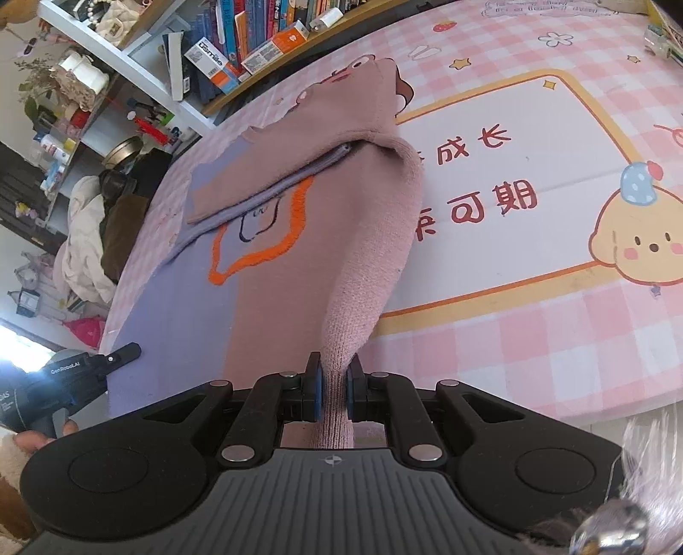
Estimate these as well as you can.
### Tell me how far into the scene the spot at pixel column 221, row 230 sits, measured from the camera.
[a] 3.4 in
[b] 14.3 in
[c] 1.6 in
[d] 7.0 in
[b] 14.3 in

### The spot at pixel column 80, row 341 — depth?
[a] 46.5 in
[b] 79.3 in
[b] 79.3 in

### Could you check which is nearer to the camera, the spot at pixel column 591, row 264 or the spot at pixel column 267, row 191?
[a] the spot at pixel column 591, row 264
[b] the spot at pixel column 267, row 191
[a] the spot at pixel column 591, row 264

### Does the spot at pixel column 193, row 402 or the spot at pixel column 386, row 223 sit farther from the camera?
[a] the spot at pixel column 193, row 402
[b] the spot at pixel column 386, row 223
[b] the spot at pixel column 386, row 223

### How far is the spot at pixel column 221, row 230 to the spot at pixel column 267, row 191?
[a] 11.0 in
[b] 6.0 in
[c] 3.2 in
[c] 3.2 in

